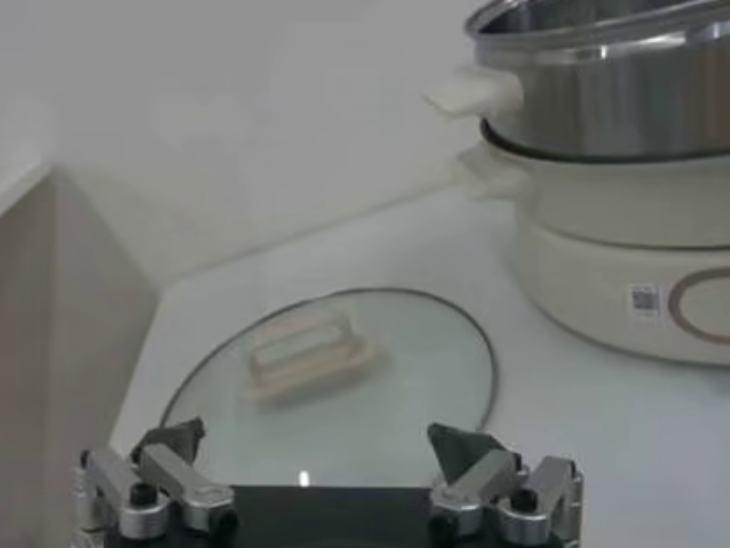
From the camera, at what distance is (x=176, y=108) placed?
653mm

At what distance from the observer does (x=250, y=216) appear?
721 millimetres

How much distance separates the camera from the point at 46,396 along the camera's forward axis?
31.30 inches

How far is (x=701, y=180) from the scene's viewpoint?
0.312 meters

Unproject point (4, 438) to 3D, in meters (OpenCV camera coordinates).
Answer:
(-0.553, 0.251, 0.815)

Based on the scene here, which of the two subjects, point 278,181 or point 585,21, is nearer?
point 585,21

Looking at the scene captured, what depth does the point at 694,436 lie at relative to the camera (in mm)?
345

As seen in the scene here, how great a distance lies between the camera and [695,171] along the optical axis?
309 mm

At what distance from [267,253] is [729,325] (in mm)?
497

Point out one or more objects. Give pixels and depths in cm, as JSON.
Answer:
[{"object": "cover", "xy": [329, 378], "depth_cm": 45.3}]

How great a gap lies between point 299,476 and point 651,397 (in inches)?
9.12

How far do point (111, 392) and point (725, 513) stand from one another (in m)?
0.746

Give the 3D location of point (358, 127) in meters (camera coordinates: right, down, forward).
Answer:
(-0.010, -0.172, 0.690)

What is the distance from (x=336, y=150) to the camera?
2.295 feet

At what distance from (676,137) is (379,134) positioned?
428 millimetres

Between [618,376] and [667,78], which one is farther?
[618,376]

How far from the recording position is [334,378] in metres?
0.459

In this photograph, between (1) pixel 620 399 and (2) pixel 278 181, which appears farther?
(2) pixel 278 181
